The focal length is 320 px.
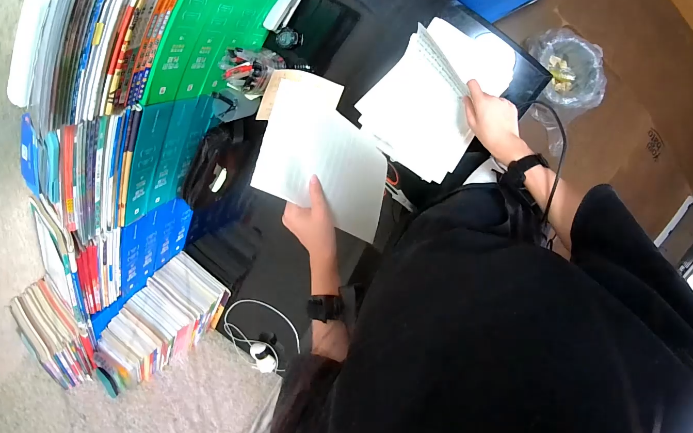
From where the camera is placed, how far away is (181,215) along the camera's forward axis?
84.0cm

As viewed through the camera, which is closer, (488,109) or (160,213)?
(488,109)

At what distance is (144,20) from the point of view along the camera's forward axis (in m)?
0.327

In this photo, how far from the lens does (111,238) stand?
0.573m

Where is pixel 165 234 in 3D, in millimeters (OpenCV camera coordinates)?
(-535, 56, 823)

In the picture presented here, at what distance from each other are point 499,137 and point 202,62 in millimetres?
547

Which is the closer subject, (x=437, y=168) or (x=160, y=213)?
(x=437, y=168)

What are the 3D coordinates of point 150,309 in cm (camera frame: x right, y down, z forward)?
(-61.3, 28.9, 81.8)

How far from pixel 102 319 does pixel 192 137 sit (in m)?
0.601

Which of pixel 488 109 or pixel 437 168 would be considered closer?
pixel 488 109

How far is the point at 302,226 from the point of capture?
1.506 feet

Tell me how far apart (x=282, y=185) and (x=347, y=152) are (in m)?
0.160

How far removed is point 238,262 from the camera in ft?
3.931

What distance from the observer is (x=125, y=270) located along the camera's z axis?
694mm

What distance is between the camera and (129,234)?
632 mm

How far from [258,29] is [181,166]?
372mm

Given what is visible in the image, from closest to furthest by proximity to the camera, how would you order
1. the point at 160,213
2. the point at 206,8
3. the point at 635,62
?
1. the point at 206,8
2. the point at 160,213
3. the point at 635,62

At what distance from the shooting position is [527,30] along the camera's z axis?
940 mm

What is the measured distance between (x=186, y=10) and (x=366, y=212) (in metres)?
0.477

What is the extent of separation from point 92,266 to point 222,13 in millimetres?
609

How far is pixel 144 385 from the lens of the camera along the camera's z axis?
828mm

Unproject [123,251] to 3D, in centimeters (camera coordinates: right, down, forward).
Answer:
(-55.9, 8.9, 64.5)

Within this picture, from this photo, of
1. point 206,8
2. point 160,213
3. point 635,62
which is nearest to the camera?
point 206,8
